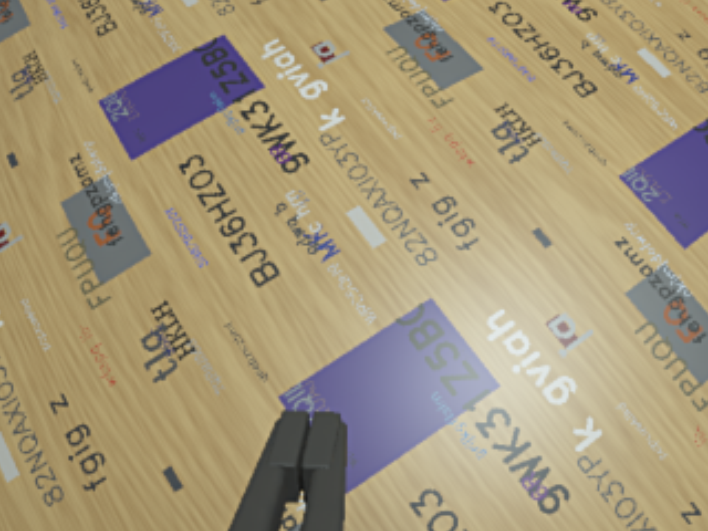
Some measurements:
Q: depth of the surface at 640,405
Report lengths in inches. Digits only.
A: 9.4
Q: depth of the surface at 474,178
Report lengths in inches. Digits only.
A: 11.1
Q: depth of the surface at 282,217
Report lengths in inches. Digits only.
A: 10.9
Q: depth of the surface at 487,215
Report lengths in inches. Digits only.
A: 10.8
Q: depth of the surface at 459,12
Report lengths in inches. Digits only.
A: 12.7
